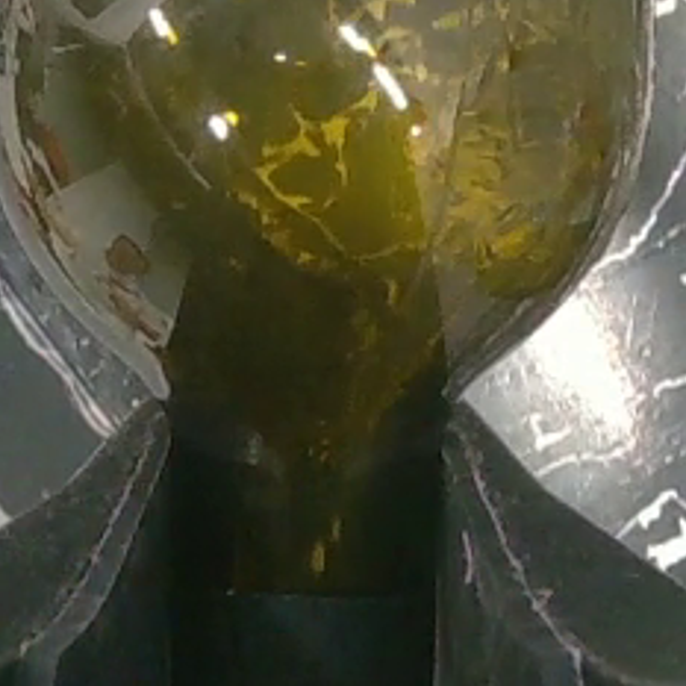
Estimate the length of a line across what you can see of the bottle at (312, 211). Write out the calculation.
Real span ≈ 6.4 cm
Edges: (10, 211), (619, 211)
Apparent span = 619 - 10 = 609 px
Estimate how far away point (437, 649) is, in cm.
12.1
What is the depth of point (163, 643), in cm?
12.0
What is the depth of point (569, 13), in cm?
10.9
